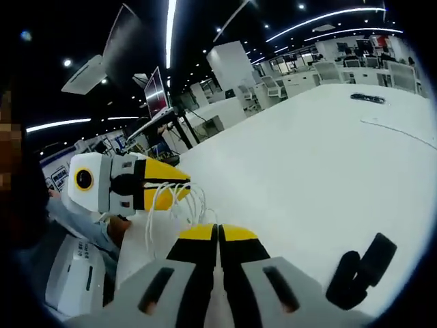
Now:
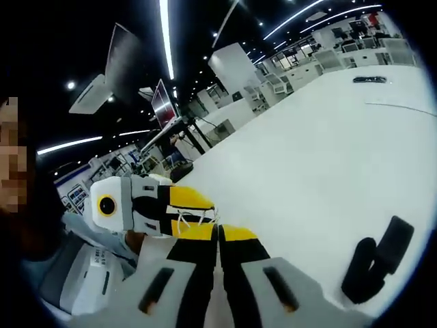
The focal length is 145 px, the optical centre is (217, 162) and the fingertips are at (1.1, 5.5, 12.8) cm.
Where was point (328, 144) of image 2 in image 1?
[319, 155]
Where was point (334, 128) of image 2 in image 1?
[327, 139]
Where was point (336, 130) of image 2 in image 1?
[328, 142]
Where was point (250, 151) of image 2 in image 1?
[240, 151]
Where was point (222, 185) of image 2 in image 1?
[210, 182]
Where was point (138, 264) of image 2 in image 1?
[120, 258]
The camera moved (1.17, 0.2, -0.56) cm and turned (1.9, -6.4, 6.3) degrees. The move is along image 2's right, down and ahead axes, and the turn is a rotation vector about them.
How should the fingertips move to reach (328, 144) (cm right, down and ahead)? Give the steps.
In image 1: (319, 155)
Lens distortion: too large to triangulate
Depth by eye ≈ 18.6 cm
Right of the camera ≈ 18.4 cm
Down from the camera ≈ -3.0 cm
Offset = (right, down, depth) − fingertips = (18.4, -3.0, 18.6) − (1.1, 5.5, 12.8) = (17.3, -8.5, 5.8) cm
If I closed now, would that point be between the fingertips? no
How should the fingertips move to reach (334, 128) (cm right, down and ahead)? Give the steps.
In image 1: (327, 139)
Lens distortion: too large to triangulate
Depth by eye ≈ 20.5 cm
Right of the camera ≈ 22.6 cm
Down from the camera ≈ -6.6 cm
Offset = (right, down, depth) − fingertips = (22.6, -6.6, 20.5) − (1.1, 5.5, 12.8) = (21.5, -12.1, 7.7) cm
If I closed now, would that point be between the fingertips? no
